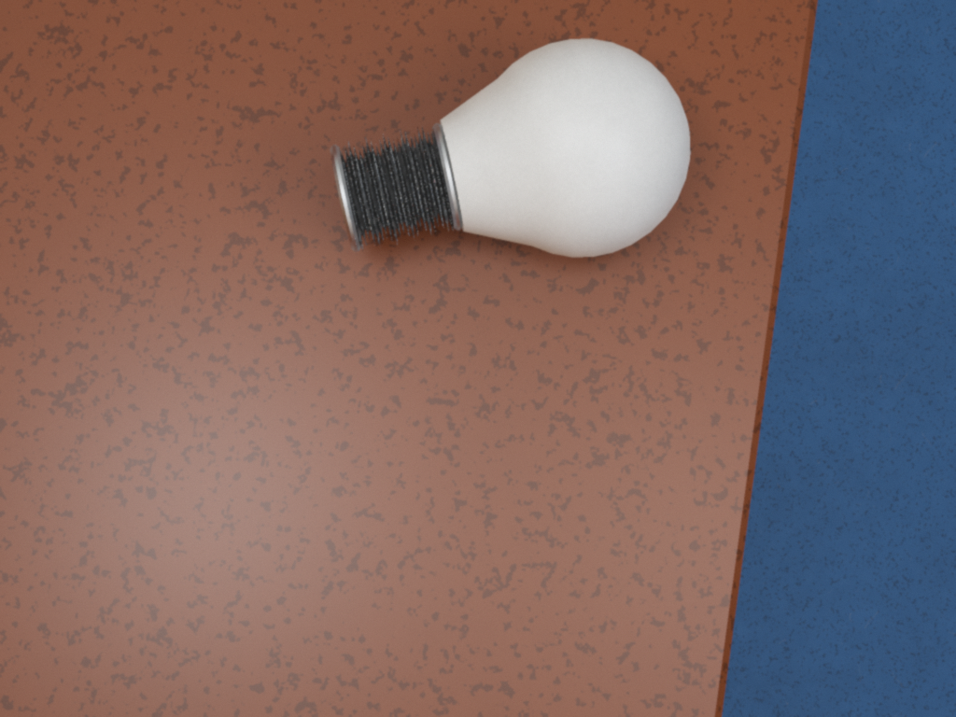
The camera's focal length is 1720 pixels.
the bulb at (x=535, y=158) distance from viewpoint = 37.4 cm
range the bulb at (x=535, y=158) to point (x=358, y=200) = 4.3 cm
point (x=102, y=662) z distance from camera = 40.7 cm
depth at point (x=499, y=189) = 37.9 cm
